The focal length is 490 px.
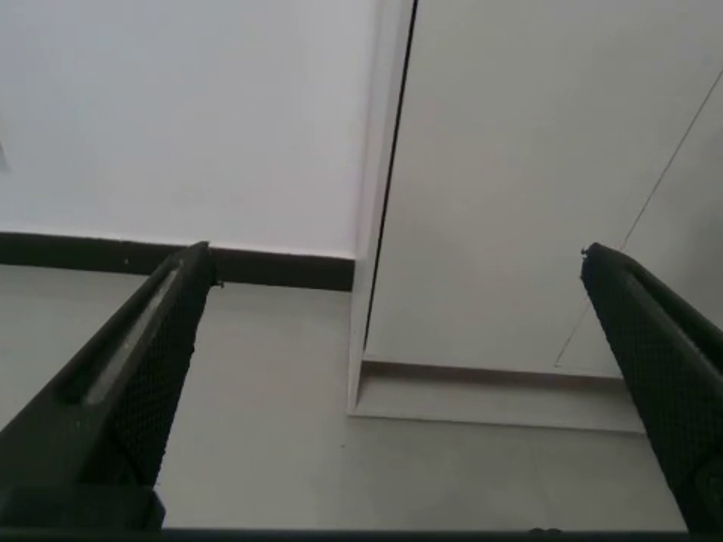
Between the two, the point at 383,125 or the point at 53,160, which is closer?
the point at 383,125

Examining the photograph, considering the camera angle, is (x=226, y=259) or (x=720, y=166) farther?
(x=226, y=259)

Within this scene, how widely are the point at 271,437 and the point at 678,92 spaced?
0.593 metres

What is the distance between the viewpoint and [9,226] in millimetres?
784

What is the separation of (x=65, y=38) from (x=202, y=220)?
0.297m

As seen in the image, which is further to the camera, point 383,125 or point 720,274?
point 720,274

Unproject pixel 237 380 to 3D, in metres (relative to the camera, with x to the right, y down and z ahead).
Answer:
(-0.183, 0.161, 0.718)

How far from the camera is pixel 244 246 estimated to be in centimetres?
81.7

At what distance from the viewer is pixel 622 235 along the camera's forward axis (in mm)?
486

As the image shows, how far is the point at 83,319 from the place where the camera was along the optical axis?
763mm

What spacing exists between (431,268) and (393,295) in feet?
0.172

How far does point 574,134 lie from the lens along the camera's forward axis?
0.415 meters

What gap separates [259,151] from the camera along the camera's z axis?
0.714 metres

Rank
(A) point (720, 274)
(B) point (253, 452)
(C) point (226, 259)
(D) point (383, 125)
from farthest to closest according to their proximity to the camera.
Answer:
(C) point (226, 259) → (B) point (253, 452) → (A) point (720, 274) → (D) point (383, 125)

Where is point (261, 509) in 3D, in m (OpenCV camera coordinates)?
(-0.123, 0.291, 0.592)

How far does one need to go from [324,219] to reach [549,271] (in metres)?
0.383

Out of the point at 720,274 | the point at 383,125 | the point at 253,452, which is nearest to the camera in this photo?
the point at 383,125

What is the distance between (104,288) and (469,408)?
2.020 feet

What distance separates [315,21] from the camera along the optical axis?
60.9 centimetres

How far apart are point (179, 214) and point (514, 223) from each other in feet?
1.753

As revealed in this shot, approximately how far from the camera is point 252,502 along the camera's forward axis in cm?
59.6

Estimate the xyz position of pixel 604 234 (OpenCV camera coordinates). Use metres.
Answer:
(0.240, -0.036, 0.484)

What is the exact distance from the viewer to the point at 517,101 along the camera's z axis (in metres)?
0.395
